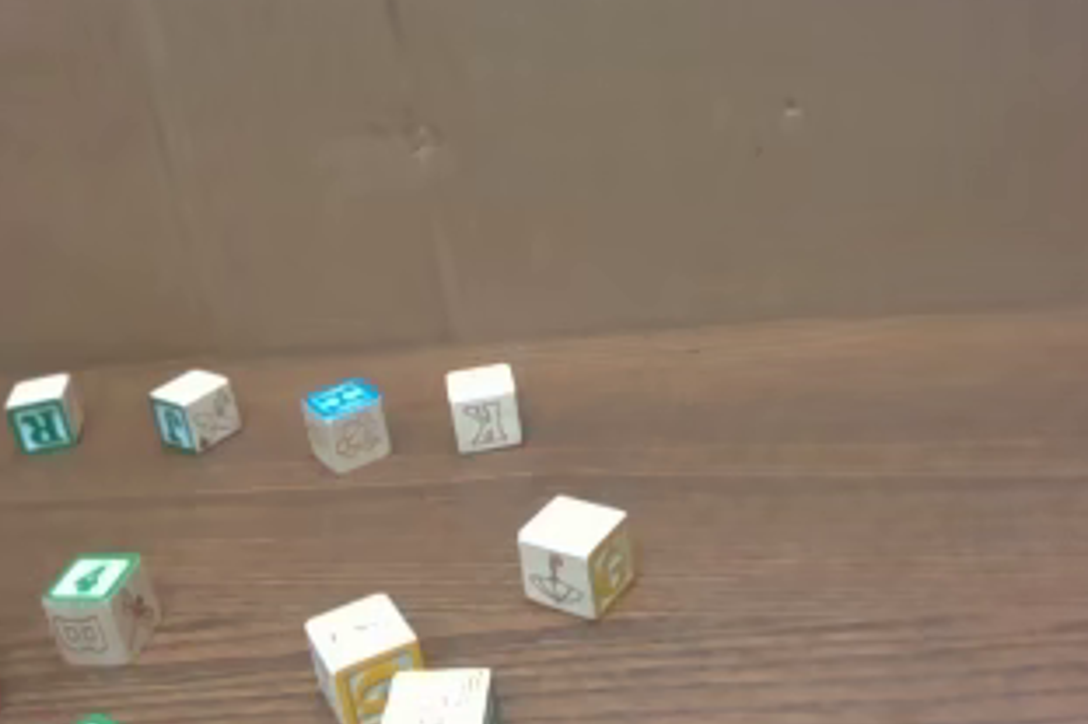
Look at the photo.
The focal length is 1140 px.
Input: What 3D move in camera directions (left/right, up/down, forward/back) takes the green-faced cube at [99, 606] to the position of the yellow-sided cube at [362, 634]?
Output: 101 mm right, 0 mm down and 44 mm back
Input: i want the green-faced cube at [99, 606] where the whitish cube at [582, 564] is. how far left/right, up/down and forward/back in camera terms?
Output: 176 mm right, 19 mm up and 19 mm back
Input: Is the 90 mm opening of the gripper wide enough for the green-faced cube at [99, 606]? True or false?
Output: True
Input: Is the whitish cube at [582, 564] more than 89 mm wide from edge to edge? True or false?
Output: False
